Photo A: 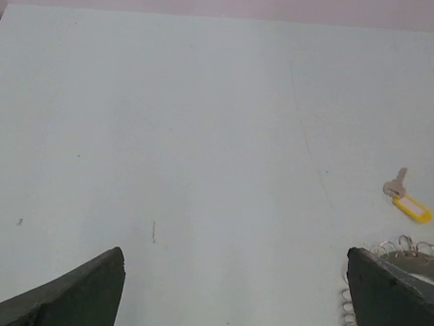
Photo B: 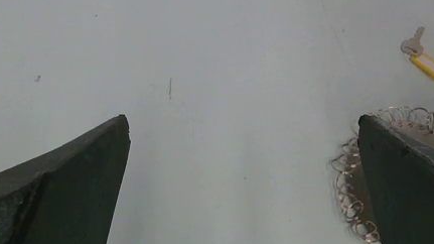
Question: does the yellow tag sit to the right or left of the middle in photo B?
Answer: right

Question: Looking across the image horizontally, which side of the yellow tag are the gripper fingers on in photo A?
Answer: left

